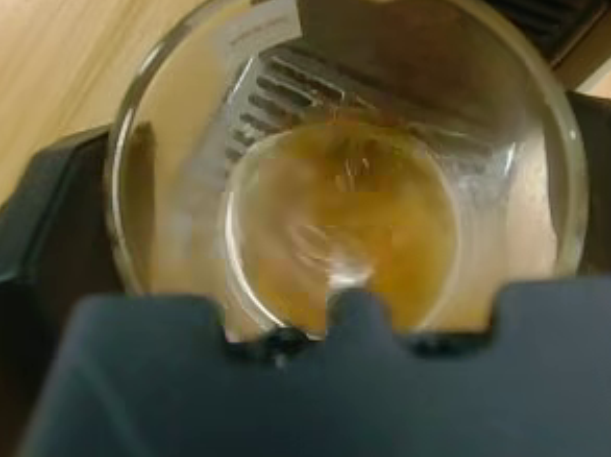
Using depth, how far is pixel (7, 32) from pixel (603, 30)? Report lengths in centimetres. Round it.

20 centimetres

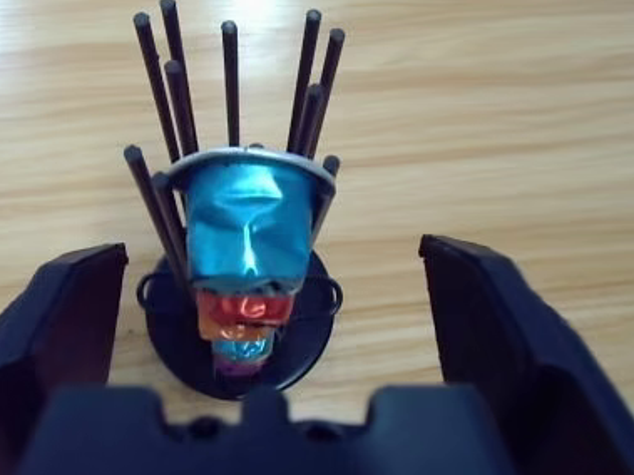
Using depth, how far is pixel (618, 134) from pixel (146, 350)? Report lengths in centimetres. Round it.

36 centimetres

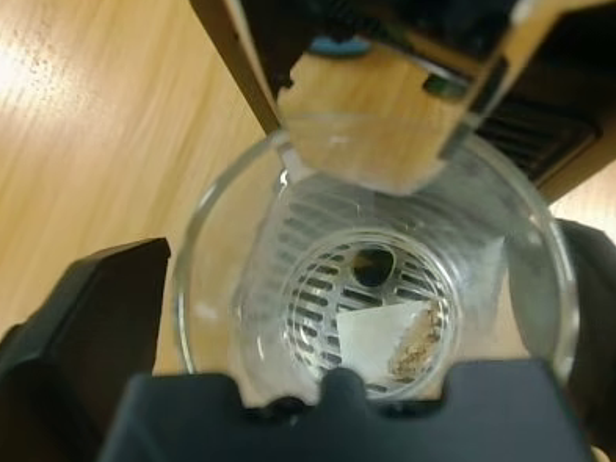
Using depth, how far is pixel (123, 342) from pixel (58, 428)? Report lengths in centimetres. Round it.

2 centimetres

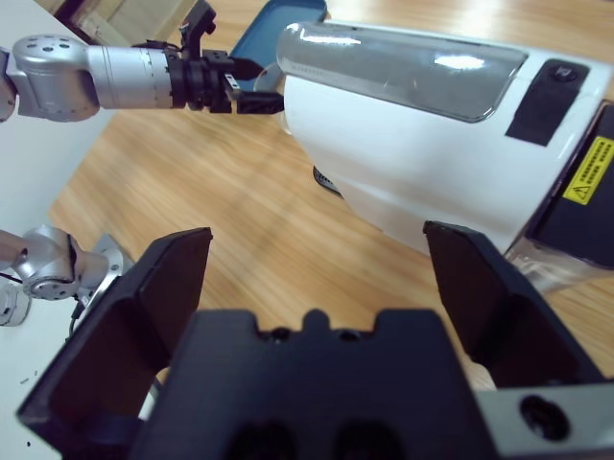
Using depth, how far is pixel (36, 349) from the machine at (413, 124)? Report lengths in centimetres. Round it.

83 centimetres

